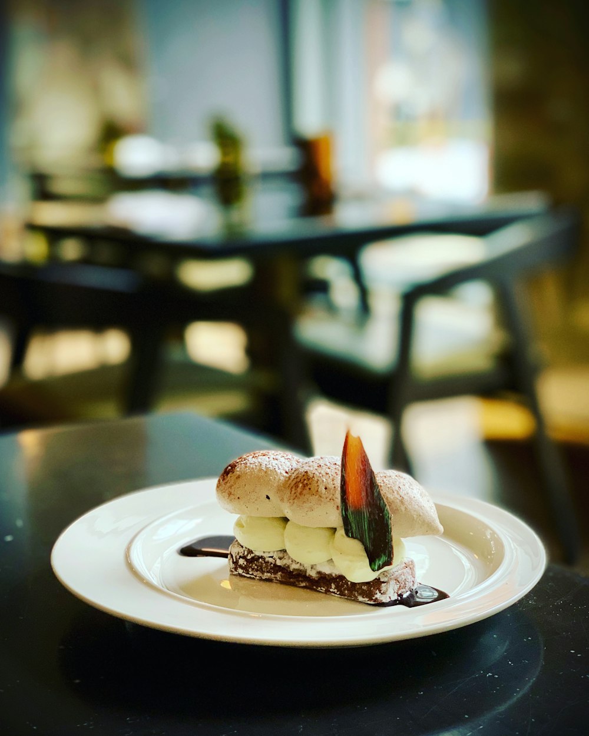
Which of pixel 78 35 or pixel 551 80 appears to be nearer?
pixel 551 80

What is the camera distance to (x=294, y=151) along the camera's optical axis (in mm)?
6395

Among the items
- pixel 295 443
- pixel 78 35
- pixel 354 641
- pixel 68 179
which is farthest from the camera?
pixel 78 35

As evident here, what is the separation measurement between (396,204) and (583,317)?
762 mm

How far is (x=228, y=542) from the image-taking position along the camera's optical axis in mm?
664

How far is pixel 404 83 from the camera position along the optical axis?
502 cm

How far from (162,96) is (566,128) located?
12.9 ft

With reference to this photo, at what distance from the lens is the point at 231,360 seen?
4.92 metres

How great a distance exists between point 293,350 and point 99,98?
4688 millimetres

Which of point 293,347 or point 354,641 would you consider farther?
point 293,347

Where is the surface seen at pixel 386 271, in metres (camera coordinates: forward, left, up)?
(4.23, -0.44, 0.46)

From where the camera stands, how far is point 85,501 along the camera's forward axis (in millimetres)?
846

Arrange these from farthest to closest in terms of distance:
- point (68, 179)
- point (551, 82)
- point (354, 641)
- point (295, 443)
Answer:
point (68, 179), point (551, 82), point (295, 443), point (354, 641)

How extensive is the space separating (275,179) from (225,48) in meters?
2.88

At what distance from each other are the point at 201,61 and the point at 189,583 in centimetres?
616

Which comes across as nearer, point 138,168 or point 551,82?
point 551,82

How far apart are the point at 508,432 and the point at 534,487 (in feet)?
1.56

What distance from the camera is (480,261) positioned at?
7.07ft

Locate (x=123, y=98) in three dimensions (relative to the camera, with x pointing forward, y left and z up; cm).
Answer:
(629, 120, 190)

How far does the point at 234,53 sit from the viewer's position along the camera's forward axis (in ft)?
20.8

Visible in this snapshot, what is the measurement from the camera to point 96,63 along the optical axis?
621 centimetres

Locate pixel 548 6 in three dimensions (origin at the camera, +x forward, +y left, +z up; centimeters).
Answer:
(301, -86, 122)

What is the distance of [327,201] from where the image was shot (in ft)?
9.72
